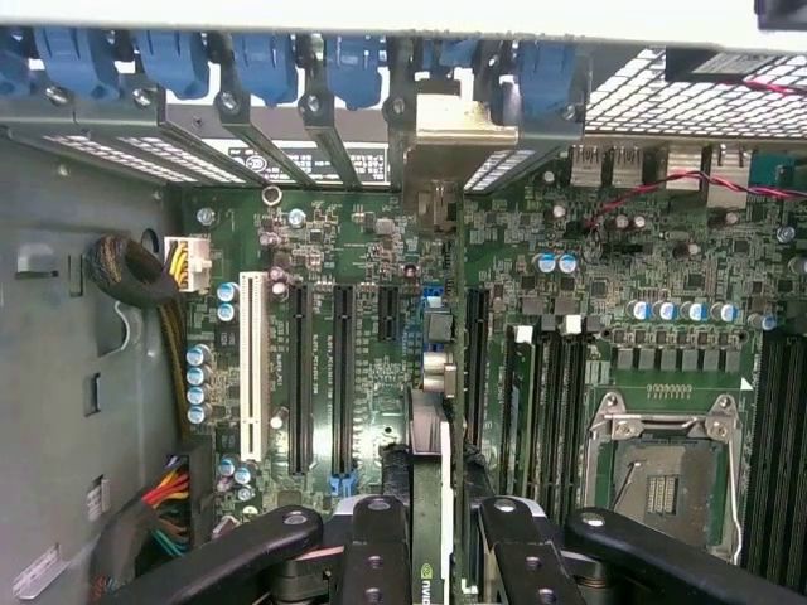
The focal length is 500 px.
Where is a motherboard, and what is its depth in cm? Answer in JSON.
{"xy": [600, 343], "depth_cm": 23.5}
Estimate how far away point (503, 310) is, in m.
0.232
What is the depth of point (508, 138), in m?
0.118
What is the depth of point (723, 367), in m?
0.233
